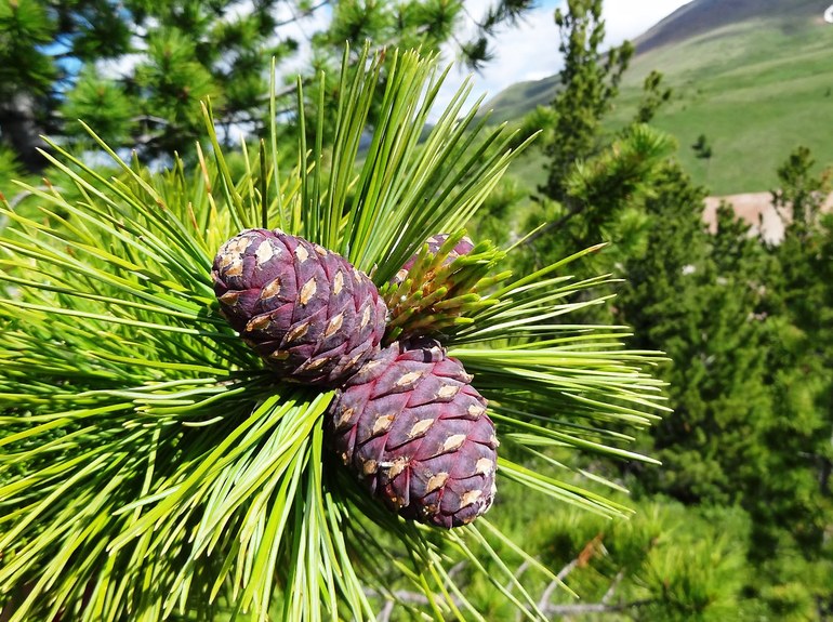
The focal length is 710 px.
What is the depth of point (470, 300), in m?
0.251
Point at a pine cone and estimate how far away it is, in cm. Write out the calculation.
Position in the image: (418, 434)
Edges: (370, 360), (472, 518)
Size in the image = √((472 - 370)² + (518 - 360)²) = 188 px
Real size ≈ 6.5 cm
Depth = focal length · real size / size in the image = 710 · 6.5 / 188 = 24.5 cm
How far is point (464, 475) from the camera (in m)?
0.242
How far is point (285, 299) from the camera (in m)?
0.234
